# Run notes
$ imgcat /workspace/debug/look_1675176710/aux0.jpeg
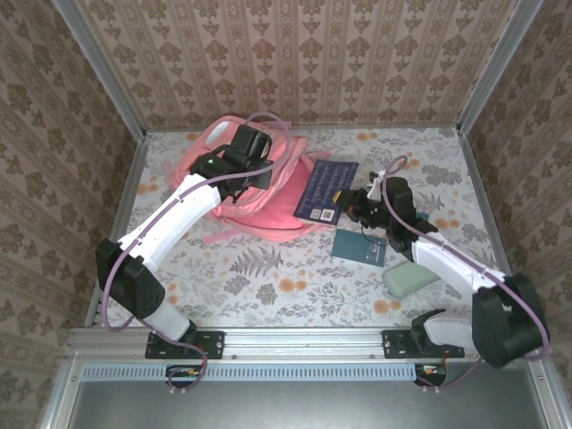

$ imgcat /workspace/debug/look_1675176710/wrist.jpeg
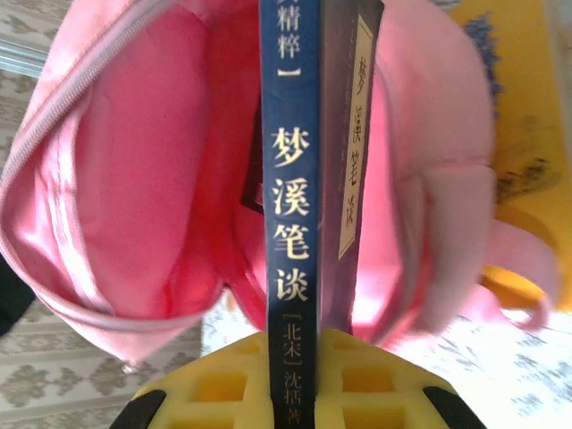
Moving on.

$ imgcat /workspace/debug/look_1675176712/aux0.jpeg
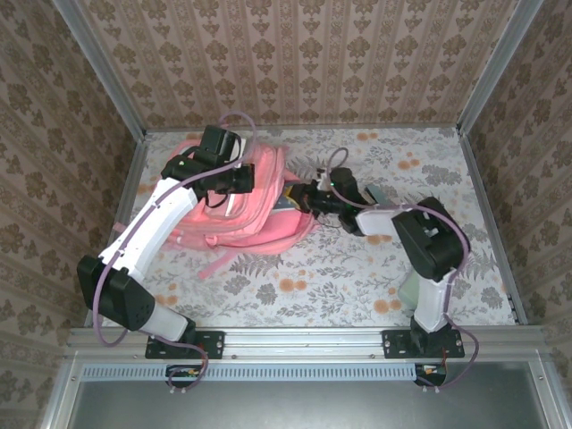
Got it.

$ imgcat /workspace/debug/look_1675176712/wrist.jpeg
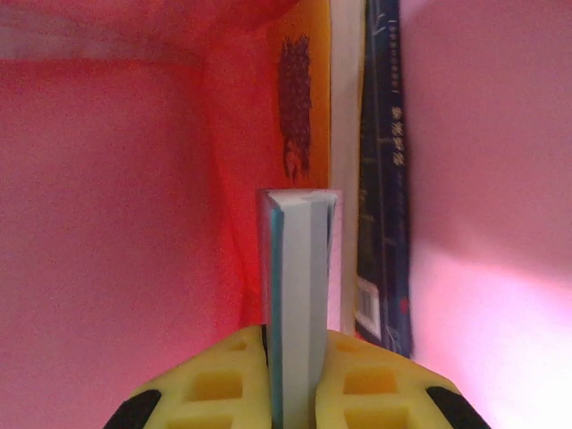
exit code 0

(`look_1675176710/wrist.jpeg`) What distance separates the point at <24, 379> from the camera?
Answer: Around 602mm
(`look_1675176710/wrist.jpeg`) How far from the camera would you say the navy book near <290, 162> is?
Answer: Around 57mm
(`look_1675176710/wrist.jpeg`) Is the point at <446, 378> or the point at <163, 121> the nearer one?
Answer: The point at <446, 378>
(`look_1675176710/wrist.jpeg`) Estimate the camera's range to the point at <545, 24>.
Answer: Around 203mm
